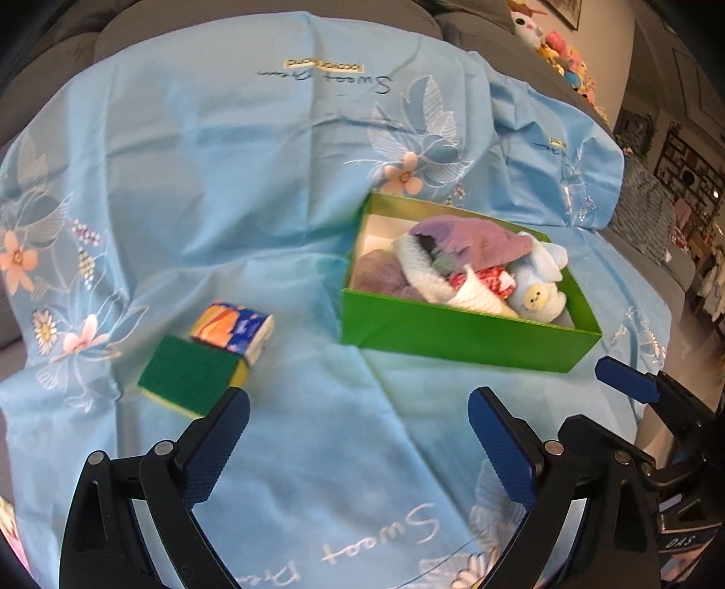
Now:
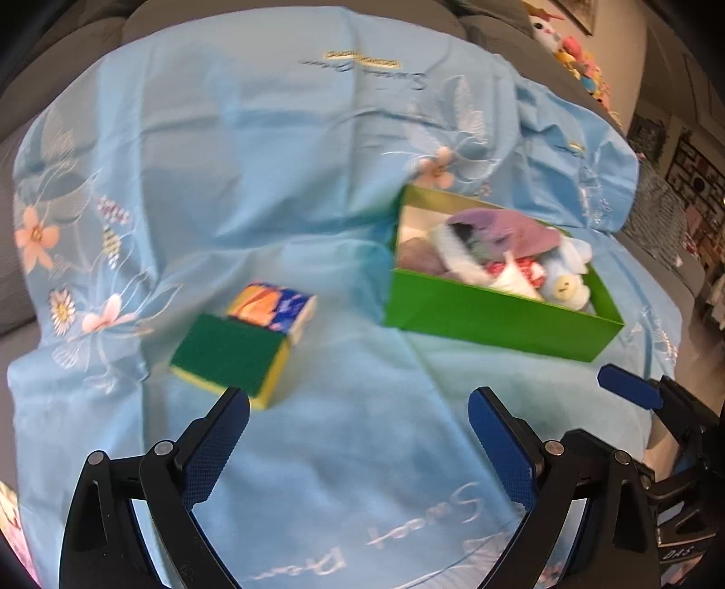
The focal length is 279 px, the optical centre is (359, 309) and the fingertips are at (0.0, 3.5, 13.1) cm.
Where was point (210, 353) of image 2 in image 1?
[173, 376]
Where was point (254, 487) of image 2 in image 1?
[217, 501]
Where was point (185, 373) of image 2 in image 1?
[152, 394]
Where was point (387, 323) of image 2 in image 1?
[344, 341]
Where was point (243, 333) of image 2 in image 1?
[203, 355]
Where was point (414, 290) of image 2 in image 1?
[369, 308]
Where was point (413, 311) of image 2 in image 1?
[370, 329]
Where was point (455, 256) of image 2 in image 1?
[416, 268]
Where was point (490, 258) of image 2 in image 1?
[452, 270]
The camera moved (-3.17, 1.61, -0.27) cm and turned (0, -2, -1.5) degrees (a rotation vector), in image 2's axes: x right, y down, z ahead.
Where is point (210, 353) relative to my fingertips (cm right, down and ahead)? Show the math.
In image 1: (173, 376)
Lens distortion: too large to triangulate
Depth ≈ 20.3 cm
Right of the camera ≈ -12.2 cm
Down from the camera ≈ 3.7 cm
From the fingertips = (right, down, depth) - fingertips = (-12.2, 3.7, 20.3) - (0.0, 3.5, 13.1) = (-12.2, 0.2, 7.2) cm
Between the fingers? no
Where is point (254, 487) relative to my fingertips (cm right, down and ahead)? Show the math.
In image 1: (217, 501)
Lens distortion: too large to triangulate
Depth ≈ 15.9 cm
Right of the camera ≈ -7.5 cm
Down from the camera ≈ 12.7 cm
From the fingertips = (right, down, depth) - fingertips = (-7.5, 12.7, 15.9) - (0.0, 3.5, 13.1) = (-7.5, 9.2, 2.8) cm
Between the fingers? no
